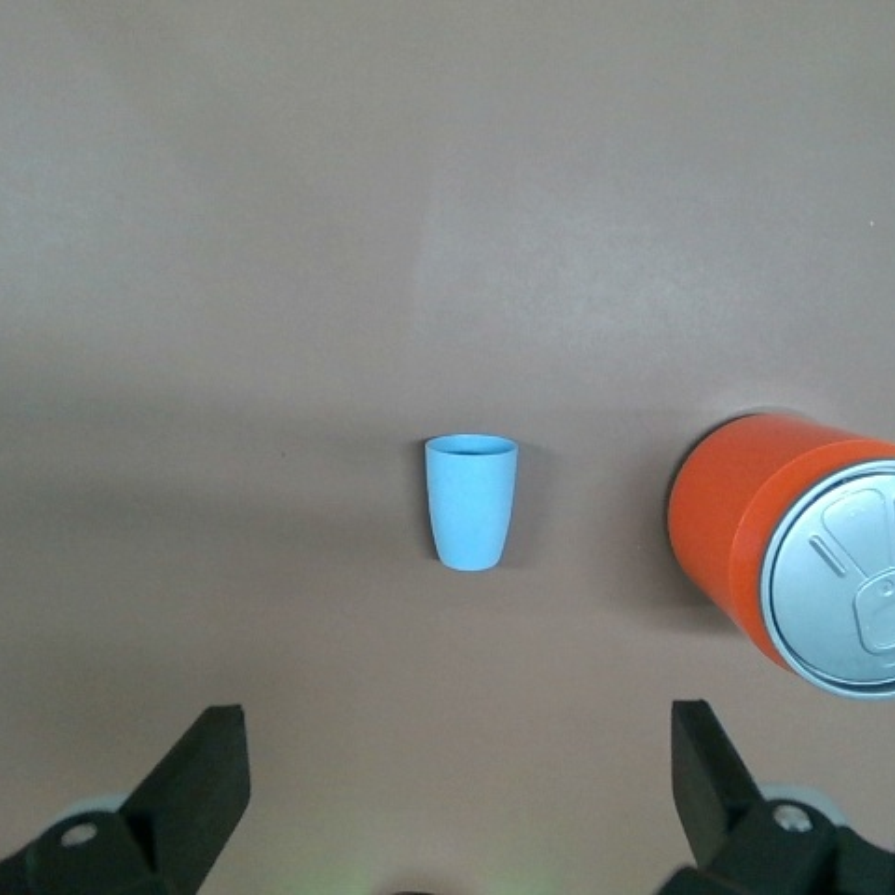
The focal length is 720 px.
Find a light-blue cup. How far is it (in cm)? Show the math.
Position in the image: (468, 467)
Edge pixels: (471, 435), (471, 569)
Size in pixels = 569 − 435 = 134 px
Physical size ≈ 12.0 cm
Depth = focal length × physical size ÷ size in pixels = 720 × 12.0 ÷ 134 = 64.5 cm
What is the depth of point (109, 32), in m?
0.594
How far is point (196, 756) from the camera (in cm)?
12.7
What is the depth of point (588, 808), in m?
0.716
